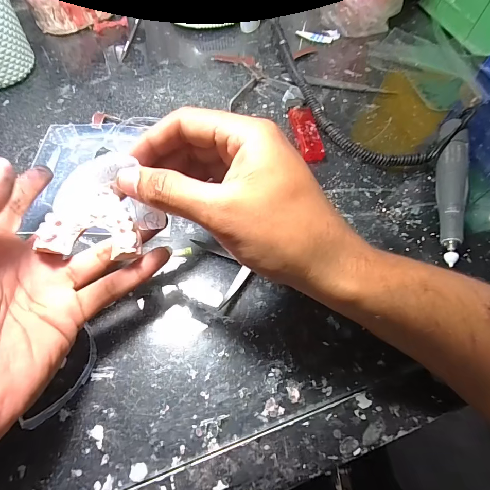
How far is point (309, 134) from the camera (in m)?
0.325
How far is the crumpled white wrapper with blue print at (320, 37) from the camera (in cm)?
43.6
